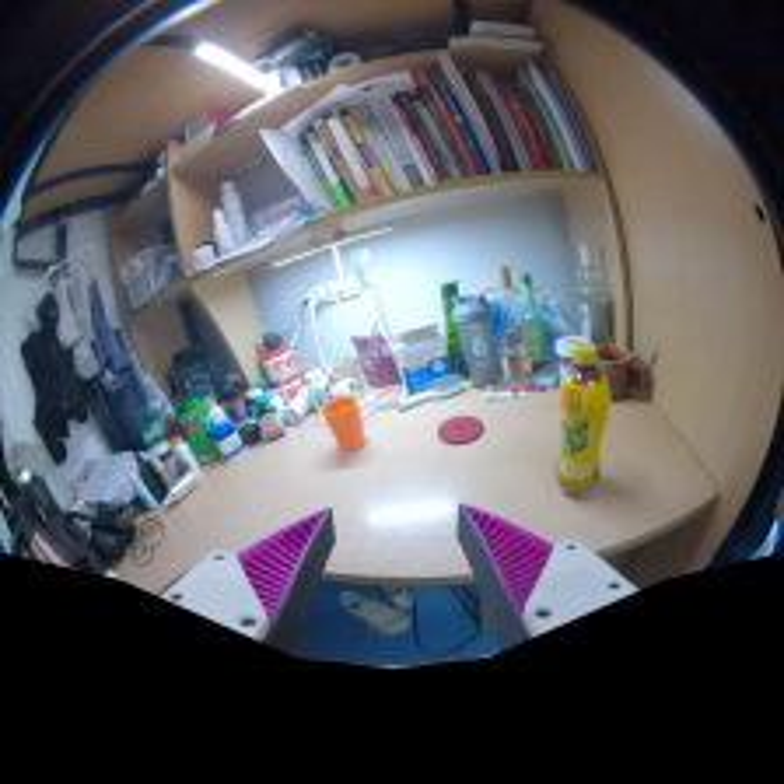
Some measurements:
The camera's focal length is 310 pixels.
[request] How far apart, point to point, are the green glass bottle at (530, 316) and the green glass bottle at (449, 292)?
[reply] 207 millimetres
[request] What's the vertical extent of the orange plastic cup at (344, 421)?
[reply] 93 millimetres
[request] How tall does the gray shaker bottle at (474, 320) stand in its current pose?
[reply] 213 millimetres
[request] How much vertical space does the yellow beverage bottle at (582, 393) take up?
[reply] 210 millimetres
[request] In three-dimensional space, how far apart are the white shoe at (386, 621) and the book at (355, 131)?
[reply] 1475 millimetres
